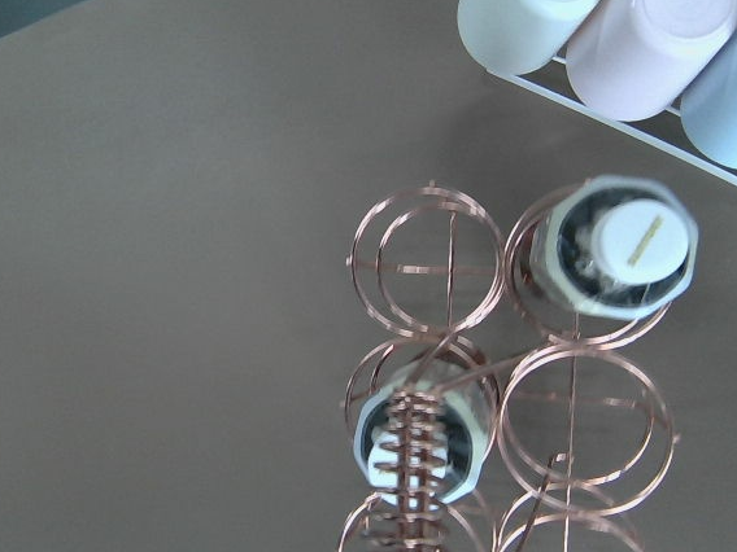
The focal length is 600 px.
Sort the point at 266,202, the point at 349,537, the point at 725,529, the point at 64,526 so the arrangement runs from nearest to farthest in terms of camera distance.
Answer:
the point at 725,529 < the point at 349,537 < the point at 266,202 < the point at 64,526

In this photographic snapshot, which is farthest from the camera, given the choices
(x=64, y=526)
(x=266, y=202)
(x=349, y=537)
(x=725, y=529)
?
(x=64, y=526)

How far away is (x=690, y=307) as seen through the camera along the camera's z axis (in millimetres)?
451

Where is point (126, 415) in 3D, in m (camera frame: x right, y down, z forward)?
(-0.237, 0.137, 0.583)

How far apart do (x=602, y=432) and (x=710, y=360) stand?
0.305ft

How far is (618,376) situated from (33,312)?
1.860 ft

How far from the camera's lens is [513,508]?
477 millimetres

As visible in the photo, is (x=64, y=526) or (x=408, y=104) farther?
(x=64, y=526)

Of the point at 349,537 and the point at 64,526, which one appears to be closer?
the point at 349,537

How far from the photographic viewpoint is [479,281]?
1.636ft

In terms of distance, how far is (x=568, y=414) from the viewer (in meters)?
0.471

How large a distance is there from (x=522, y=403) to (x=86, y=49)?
55.7 cm

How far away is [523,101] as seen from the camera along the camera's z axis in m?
0.498

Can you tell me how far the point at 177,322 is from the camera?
22.66 inches

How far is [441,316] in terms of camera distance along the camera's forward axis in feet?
1.658

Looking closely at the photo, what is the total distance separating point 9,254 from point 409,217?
1.438 ft

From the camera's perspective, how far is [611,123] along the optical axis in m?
0.474

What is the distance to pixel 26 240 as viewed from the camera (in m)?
0.633

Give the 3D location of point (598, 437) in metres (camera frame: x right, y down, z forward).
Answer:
(0.176, 0.124, 0.464)

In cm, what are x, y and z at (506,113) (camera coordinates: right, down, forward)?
(11.3, -13.4, 50.1)

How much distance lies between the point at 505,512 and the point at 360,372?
6.37 inches

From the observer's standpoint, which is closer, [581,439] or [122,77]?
[581,439]

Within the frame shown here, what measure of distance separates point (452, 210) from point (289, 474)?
0.272 m
